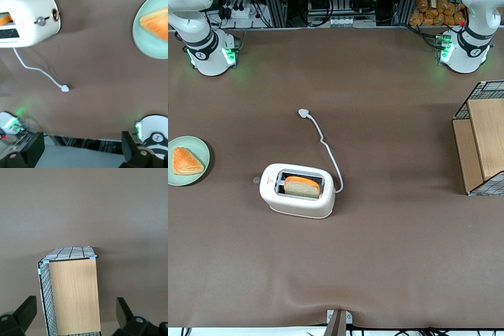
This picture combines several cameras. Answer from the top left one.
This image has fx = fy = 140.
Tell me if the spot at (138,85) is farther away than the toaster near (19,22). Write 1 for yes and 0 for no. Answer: 1
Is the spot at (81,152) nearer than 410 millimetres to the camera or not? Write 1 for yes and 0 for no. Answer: 0
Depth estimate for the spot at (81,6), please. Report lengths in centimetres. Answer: 44.1 centimetres.
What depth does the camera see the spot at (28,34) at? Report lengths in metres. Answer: 0.380 metres.
